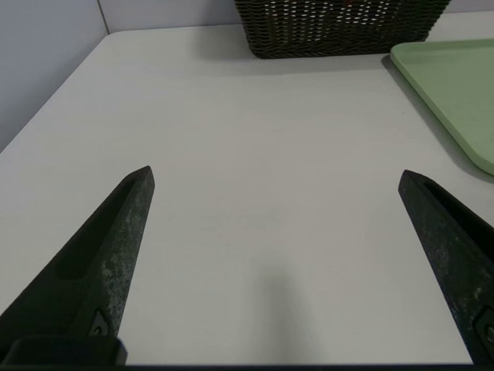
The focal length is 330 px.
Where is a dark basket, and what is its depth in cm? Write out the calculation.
Location: (294, 27)
Opposite edges: (244, 29), (430, 29)
Size in pixels = 430 - 244 = 186 px
Real size ~ 23.8 cm
Distance = focal length * real size / size in pixels = 330 * 23.8 / 186 = 42.2 cm
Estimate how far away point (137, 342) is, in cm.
18.0
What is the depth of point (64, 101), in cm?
39.9
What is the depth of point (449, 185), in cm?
25.6
